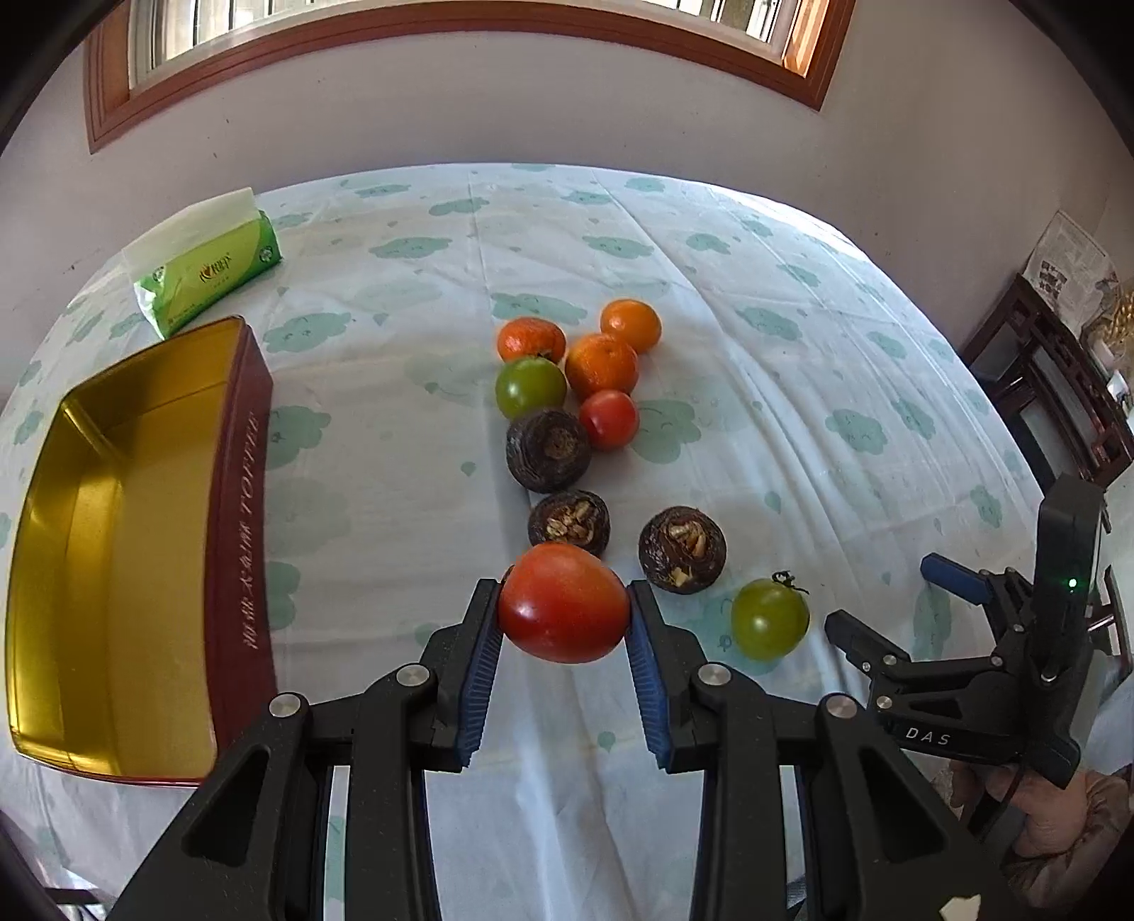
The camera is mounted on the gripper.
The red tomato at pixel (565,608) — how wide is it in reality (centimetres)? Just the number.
3.4
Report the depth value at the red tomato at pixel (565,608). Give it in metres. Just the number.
0.103
